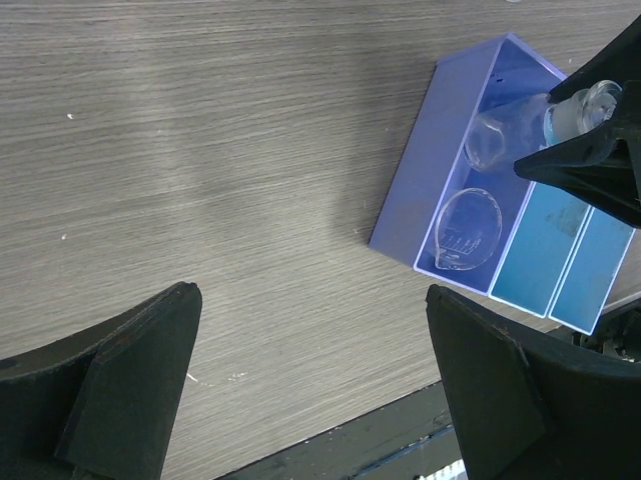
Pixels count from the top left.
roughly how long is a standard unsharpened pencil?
about 19 cm
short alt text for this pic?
Robot grippers and open bins on a wood-grain table
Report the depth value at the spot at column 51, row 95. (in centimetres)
22.4
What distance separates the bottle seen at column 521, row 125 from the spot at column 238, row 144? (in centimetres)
18.5
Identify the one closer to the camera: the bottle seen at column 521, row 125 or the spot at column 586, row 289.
bottle seen at column 521, row 125
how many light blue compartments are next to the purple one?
two
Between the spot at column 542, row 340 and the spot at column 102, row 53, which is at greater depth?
spot at column 102, row 53
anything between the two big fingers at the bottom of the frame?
no, nothing
